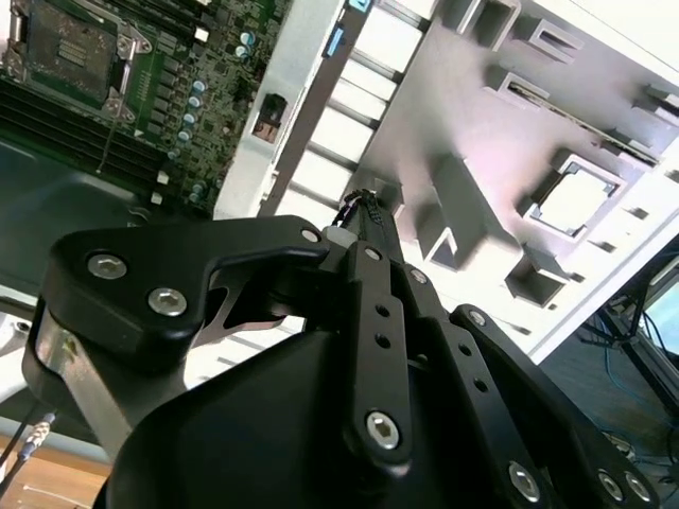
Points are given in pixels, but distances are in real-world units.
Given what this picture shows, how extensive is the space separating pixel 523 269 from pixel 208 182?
0.300m

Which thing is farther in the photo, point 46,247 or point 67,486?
point 67,486

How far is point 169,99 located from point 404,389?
1.017ft

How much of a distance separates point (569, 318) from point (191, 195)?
394 mm

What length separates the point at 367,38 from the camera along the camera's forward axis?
0.308 metres

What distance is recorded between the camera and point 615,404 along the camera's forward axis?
170.0 centimetres

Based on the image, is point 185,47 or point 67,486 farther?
point 67,486

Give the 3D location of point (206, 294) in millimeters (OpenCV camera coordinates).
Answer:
(-26, 8, 82)

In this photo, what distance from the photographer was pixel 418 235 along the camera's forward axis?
1.253 feet

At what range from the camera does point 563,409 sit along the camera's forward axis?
95 millimetres

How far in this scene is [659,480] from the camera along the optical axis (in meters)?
1.963

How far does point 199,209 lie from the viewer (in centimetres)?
36.5

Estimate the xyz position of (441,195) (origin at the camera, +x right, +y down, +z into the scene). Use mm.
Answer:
(82, -44, 332)

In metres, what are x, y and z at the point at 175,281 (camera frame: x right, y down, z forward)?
(-0.031, 0.006, 0.081)

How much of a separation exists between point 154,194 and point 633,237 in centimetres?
42.9

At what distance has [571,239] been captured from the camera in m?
0.368

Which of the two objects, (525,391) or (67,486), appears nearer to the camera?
(525,391)

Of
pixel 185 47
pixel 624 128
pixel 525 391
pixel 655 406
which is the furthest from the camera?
pixel 655 406

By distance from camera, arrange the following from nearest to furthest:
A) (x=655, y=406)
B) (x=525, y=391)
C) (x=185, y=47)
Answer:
(x=525, y=391)
(x=185, y=47)
(x=655, y=406)

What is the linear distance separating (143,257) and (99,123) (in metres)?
0.303

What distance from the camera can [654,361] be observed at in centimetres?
113.0

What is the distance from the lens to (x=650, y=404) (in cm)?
169.5

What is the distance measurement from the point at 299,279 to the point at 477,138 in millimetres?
277
